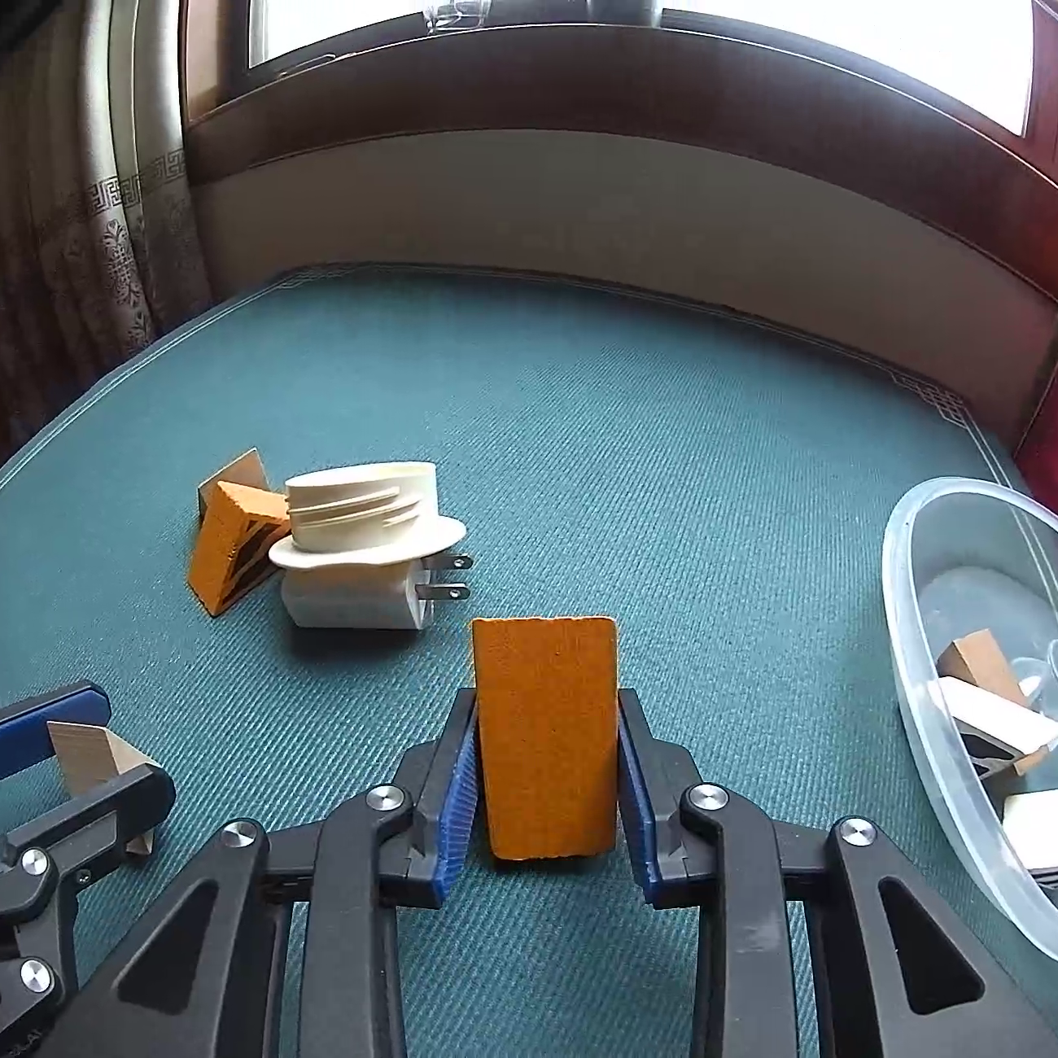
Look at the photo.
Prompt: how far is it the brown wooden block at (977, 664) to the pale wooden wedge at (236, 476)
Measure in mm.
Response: 296

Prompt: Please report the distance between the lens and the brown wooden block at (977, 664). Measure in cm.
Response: 13.4

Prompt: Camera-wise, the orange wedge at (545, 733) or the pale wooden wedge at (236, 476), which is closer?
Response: orange wedge

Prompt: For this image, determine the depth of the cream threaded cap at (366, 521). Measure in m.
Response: 0.133

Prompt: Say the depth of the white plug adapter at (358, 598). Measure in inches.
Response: 5.4

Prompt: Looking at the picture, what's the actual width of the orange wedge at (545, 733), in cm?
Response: 3.0

